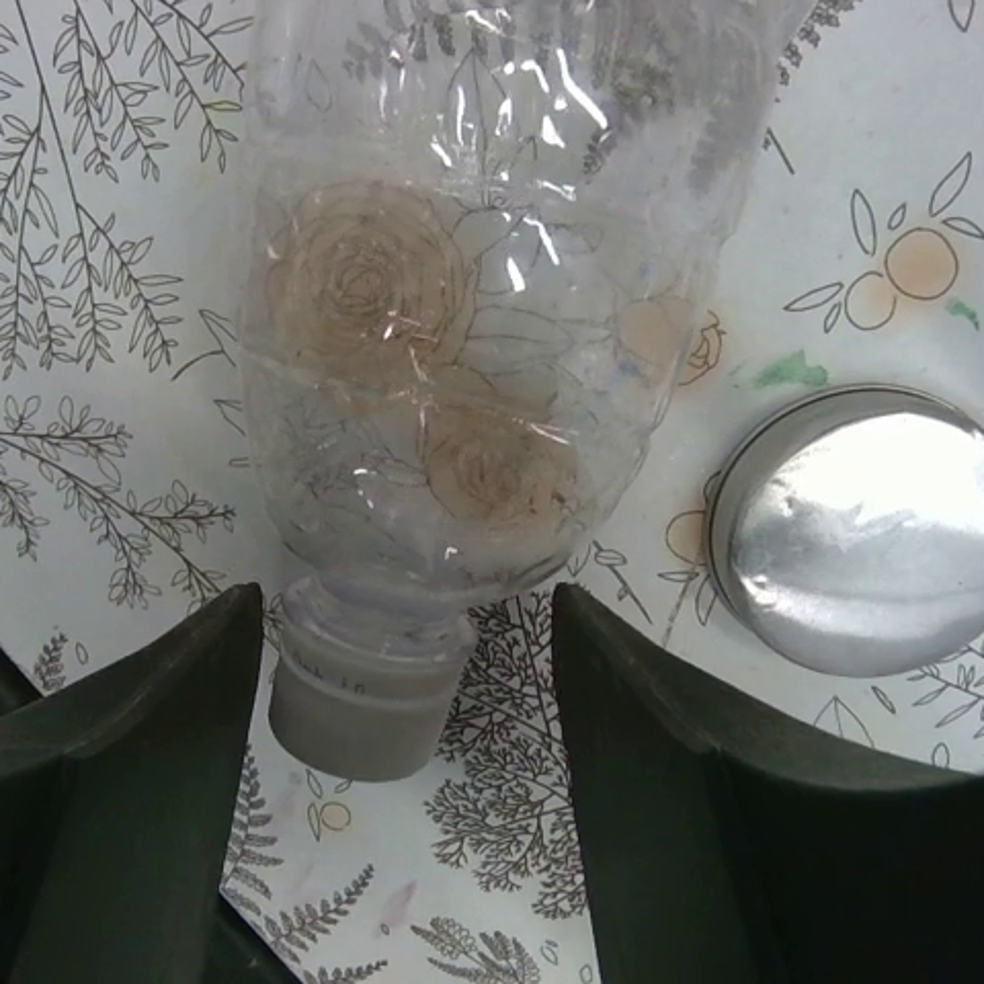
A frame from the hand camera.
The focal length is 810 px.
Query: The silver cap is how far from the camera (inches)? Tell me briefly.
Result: Looks like 5.5 inches.
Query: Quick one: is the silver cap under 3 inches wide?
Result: Yes
